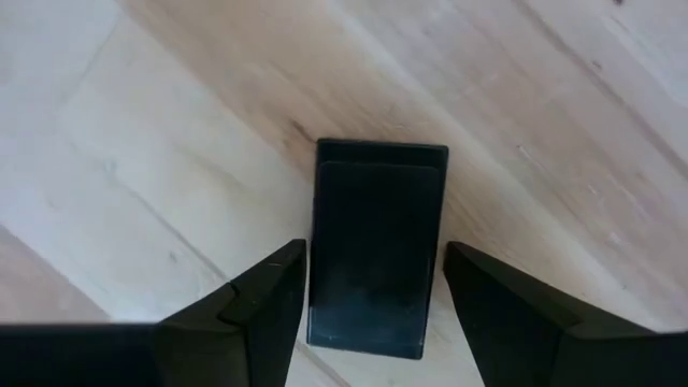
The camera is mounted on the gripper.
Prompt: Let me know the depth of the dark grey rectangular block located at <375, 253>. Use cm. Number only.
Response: 10.3

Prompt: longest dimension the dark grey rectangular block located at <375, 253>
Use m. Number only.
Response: 0.065

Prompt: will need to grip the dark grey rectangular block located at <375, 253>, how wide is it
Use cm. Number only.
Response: 3.7

